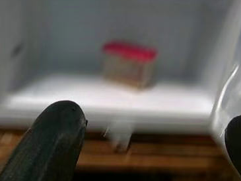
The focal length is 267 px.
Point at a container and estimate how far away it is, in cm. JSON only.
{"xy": [129, 63], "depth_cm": 46.6}
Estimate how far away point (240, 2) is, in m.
0.401
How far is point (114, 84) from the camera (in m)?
0.490
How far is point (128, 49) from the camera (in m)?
0.475
